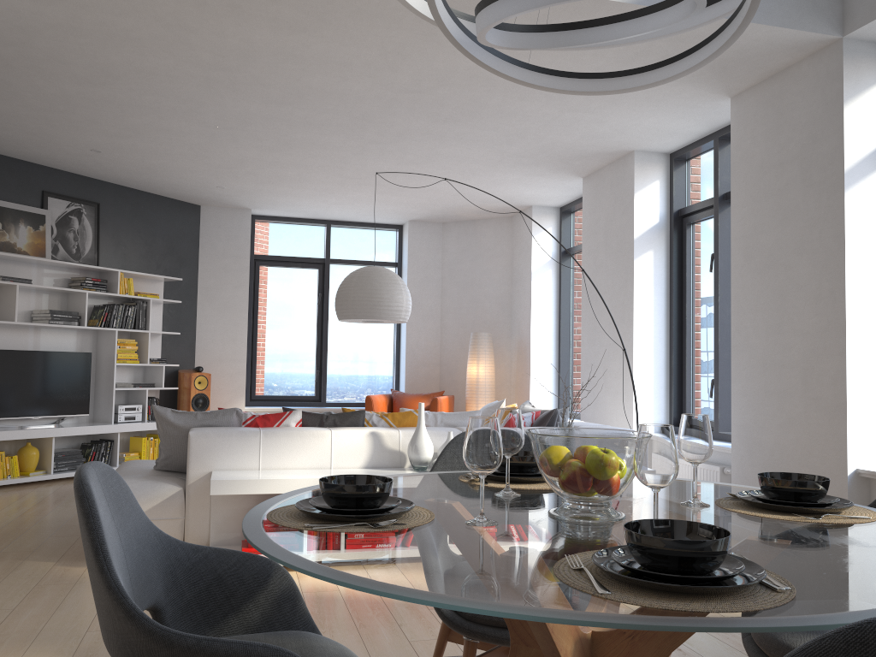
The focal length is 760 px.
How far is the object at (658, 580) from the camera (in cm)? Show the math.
Edges: (566, 555), (790, 589)
Actual span ~ 35.7 cm
Apparent span = sqrt((790 - 566)**2 + (589 - 555)**2) = 227 px
Distance from the camera = focal length * actual span / apparent span = 760 * 35.7 / 227 = 119.5 cm
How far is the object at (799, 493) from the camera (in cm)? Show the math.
Edges: (728, 493), (850, 507)
Actual span ~ 29.7 cm
Apparent span = sqrt((850 - 728)**2 + (507 - 493)**2) = 123 px
Distance from the camera = focal length * actual span / apparent span = 760 * 29.7 / 123 = 183.5 cm
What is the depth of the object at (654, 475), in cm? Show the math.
Edges: (651, 423), (656, 518)
Actual span ~ 18.0 cm
Apparent span = sqrt((656 - 651)**2 + (518 - 423)**2) = 95 px
Distance from the camera = focal length * actual span / apparent span = 760 * 18.0 / 95 = 144.0 cm
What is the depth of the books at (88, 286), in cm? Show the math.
Edges: (68, 285), (107, 287)
Actual span ~ 39.1 cm
Apparent span = sqrt((107 - 68)**2 + (287 - 285)**2) = 39 px
Distance from the camera = focal length * actual span / apparent span = 760 * 39.1 / 39 = 761.9 cm
